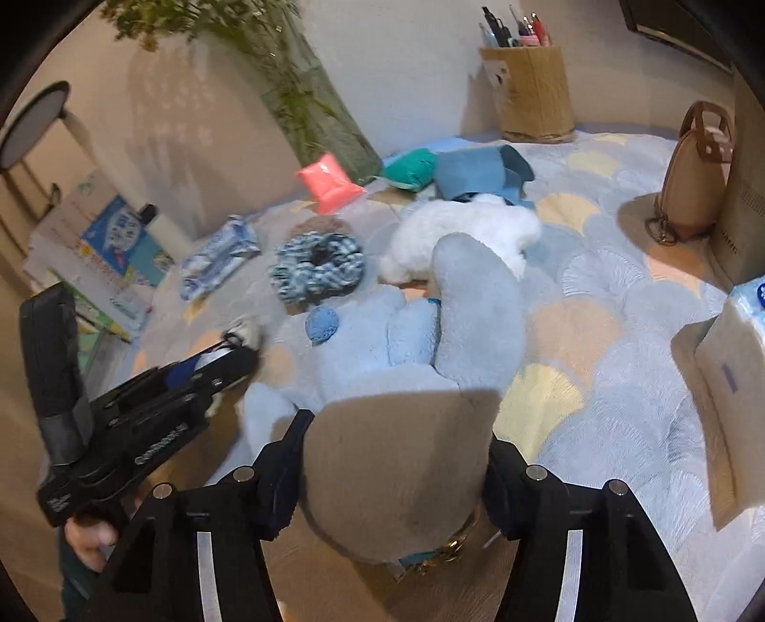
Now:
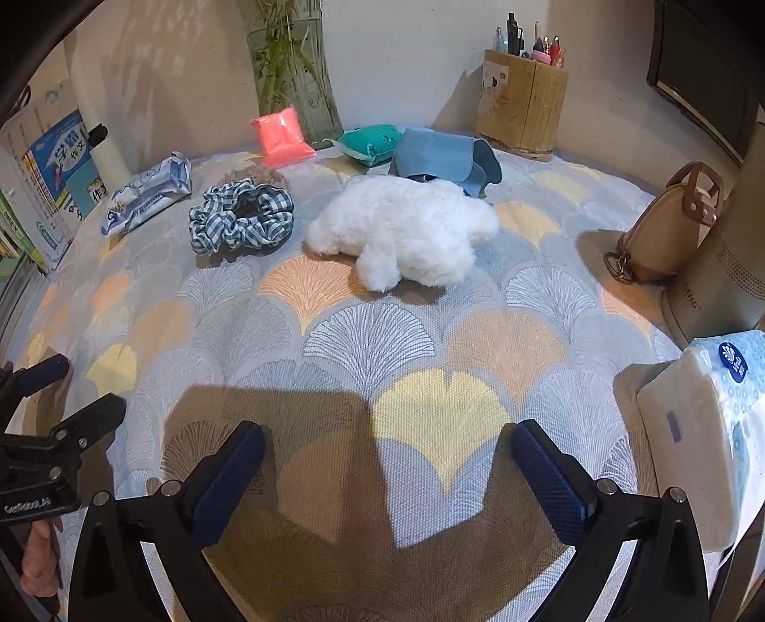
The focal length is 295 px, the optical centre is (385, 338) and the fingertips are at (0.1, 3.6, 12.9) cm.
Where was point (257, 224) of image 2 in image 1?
[333, 269]
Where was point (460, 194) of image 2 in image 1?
[501, 206]
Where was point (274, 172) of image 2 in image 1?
[334, 218]
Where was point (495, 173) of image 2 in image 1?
[527, 173]
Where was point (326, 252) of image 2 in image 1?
[400, 282]
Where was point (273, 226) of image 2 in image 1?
[348, 268]
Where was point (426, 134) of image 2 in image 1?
[457, 153]
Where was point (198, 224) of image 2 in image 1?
[280, 279]
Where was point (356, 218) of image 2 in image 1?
[418, 248]
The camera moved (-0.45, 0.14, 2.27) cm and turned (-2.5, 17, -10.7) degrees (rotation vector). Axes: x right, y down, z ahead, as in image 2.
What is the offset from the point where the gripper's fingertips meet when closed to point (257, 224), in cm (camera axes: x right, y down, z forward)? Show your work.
In image 1: (333, 269)
Lens distortion: too large to triangulate
Depth by eye ≈ 15.3 cm
Right of the camera ≈ -7.6 cm
Down from the camera ≈ -6.7 cm
Offset = (right, down, depth) - fingertips = (-7.6, -6.7, 15.3) - (0.1, 3.6, 12.9) = (-7.7, -10.3, 2.4) cm
Would closing now pinch that exact spot? no
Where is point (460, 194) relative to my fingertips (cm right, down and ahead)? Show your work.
In image 1: (501, 206)
Lens distortion: too large to triangulate
Depth by eye ≈ 14.0 cm
Right of the camera ≈ 4.0 cm
Down from the camera ≈ -7.7 cm
Offset = (right, down, depth) - fingertips = (4.0, -7.7, 14.0) - (0.1, 3.6, 12.9) = (3.9, -11.3, 1.1) cm
Would closing now pinch that exact spot? no
